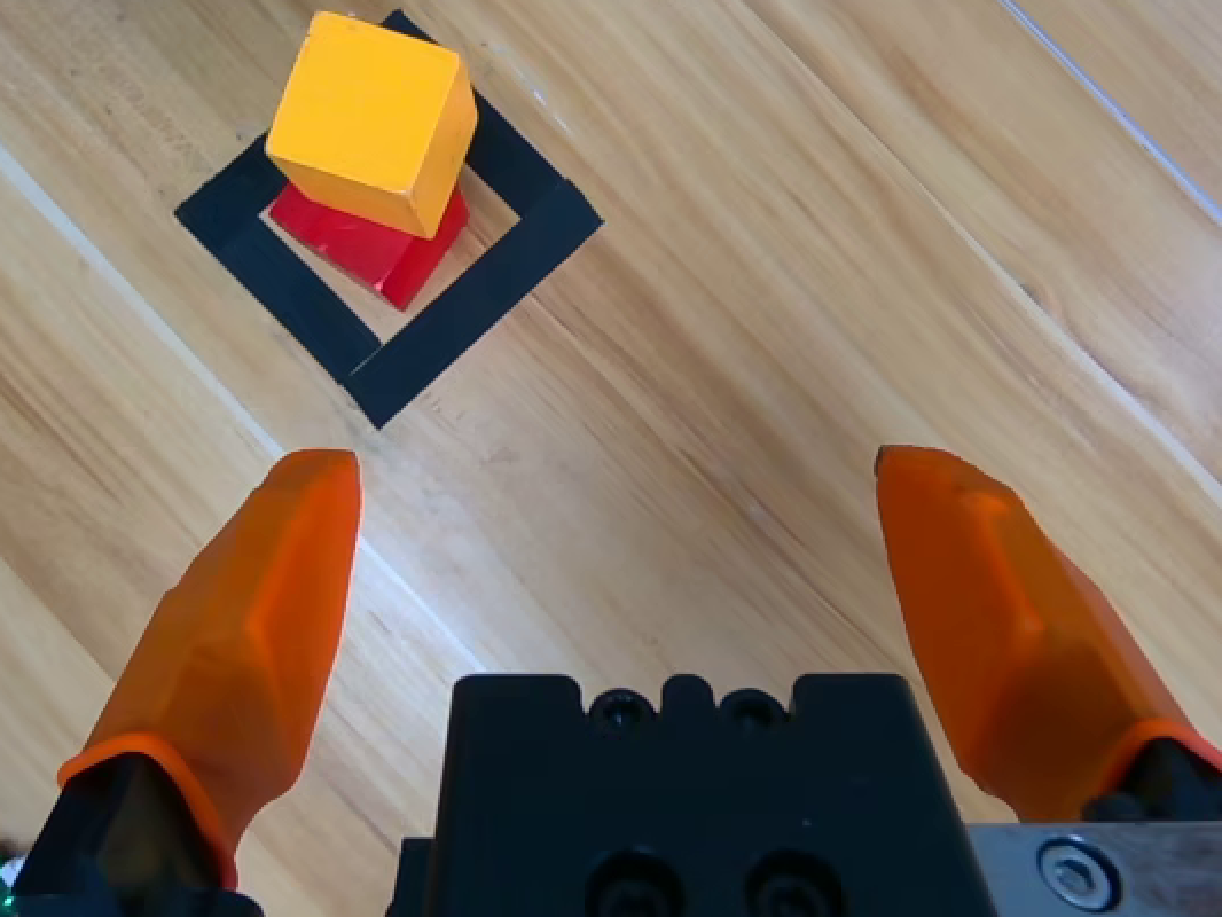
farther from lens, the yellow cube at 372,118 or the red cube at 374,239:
The red cube.
